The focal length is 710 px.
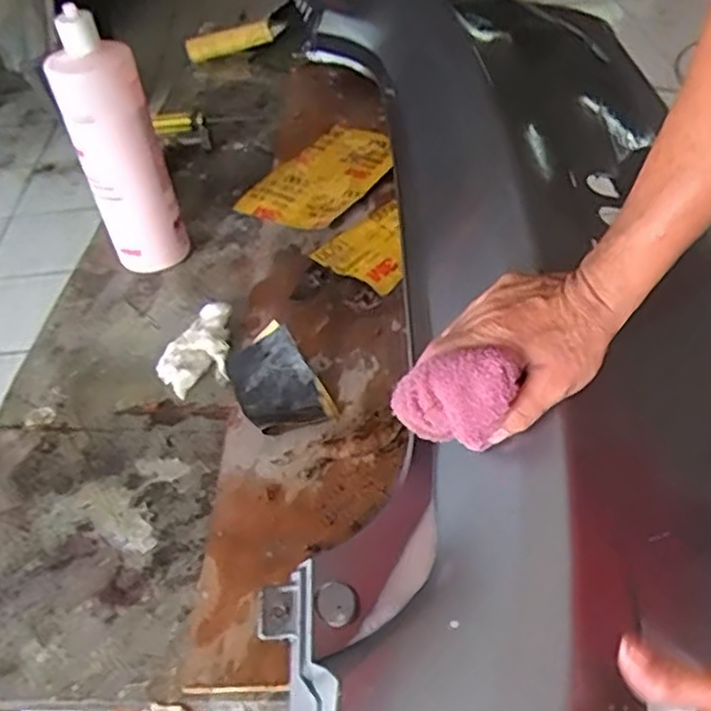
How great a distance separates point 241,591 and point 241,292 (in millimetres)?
357

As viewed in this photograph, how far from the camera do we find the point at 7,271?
6.333 ft

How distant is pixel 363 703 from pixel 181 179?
714 millimetres

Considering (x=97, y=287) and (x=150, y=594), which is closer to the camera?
(x=150, y=594)

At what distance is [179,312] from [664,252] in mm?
477

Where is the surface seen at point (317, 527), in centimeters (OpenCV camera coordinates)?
(-2.8, 13.1, 53.4)

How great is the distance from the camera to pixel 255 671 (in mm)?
458

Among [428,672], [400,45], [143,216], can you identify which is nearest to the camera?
[428,672]

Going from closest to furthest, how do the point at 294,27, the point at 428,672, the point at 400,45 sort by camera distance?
the point at 428,672 < the point at 400,45 < the point at 294,27

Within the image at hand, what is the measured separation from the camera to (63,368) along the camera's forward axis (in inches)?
27.54

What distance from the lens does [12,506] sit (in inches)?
23.06

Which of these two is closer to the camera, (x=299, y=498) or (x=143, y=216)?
(x=299, y=498)

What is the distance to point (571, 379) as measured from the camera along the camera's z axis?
19.31 inches

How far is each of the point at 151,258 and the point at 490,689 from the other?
57.2cm

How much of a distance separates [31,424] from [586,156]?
2.901 feet

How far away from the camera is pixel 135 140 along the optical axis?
0.726 metres

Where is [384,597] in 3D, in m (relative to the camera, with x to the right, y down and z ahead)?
(0.020, 0.166, 0.475)

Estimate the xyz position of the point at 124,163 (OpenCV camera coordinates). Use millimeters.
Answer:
(-227, -188, 730)

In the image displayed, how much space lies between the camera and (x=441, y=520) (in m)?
0.509

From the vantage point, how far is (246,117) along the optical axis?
1.050 metres

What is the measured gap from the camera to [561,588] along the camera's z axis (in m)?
0.438

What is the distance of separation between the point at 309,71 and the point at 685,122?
77.8cm
